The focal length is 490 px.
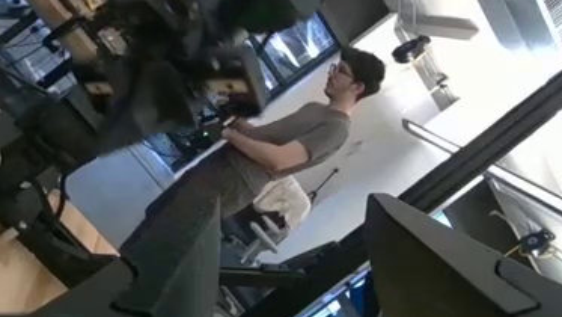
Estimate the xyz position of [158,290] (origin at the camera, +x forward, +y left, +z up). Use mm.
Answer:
(64, 16, -17)

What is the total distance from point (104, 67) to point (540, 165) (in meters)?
4.295

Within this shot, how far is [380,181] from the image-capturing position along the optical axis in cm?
511.2

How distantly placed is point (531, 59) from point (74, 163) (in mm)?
3369

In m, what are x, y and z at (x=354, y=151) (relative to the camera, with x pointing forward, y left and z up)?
(5.069, -0.749, 0.076)

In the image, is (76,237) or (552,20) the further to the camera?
(552,20)

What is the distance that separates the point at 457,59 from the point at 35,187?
4.581 metres

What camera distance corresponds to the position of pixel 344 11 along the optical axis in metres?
5.135

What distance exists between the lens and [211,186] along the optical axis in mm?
2088

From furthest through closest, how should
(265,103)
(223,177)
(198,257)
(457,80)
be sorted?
(457,80), (223,177), (265,103), (198,257)

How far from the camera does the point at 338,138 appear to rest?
2.060 metres

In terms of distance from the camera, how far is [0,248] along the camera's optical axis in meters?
0.524

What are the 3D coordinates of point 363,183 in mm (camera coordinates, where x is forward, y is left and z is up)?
(5093, -842, -249)

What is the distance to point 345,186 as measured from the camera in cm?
506.9

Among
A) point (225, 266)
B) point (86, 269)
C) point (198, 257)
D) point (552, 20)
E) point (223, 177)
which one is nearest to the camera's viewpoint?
point (198, 257)

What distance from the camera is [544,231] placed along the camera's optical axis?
202.07 inches

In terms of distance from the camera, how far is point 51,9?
163.0cm

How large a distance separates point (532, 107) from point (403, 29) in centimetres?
464.8

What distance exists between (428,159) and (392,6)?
1.651 metres

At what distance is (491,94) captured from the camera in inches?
168.28

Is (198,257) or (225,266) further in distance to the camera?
(225,266)

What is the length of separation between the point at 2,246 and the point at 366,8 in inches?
200.37
